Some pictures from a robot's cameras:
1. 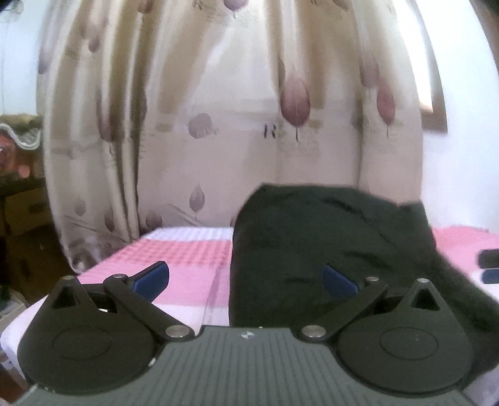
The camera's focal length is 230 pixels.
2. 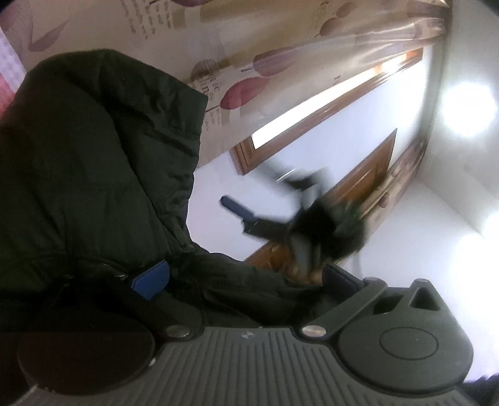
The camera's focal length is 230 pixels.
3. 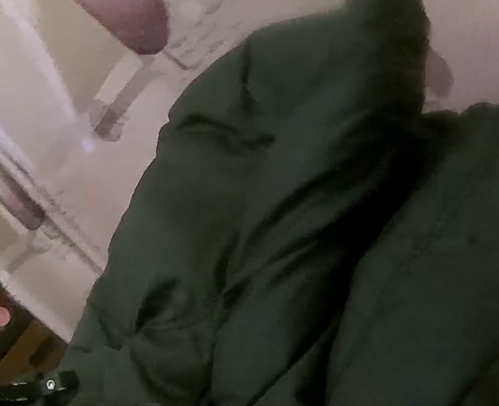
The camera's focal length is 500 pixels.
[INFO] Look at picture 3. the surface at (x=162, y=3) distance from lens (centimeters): 49.3
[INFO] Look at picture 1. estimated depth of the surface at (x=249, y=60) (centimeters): 60.7
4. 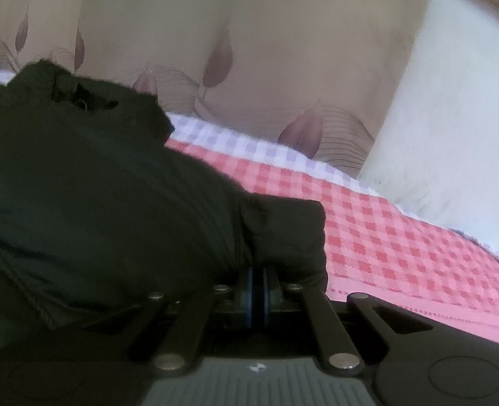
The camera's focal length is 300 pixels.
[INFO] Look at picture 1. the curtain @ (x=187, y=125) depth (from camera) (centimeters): 66.7
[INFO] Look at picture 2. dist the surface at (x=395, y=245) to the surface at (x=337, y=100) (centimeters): 171.5
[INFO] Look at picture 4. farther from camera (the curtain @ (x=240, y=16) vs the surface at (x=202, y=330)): curtain @ (x=240, y=16)
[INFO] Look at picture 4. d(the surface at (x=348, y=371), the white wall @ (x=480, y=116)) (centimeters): 39.7
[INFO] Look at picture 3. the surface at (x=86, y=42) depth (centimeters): 65.8
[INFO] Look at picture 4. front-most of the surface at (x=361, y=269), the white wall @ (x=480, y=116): surface at (x=361, y=269)
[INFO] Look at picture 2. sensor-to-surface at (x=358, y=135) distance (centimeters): 109.7
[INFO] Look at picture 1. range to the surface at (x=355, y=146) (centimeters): 62.6
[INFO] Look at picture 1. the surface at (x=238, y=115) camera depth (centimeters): 66.0
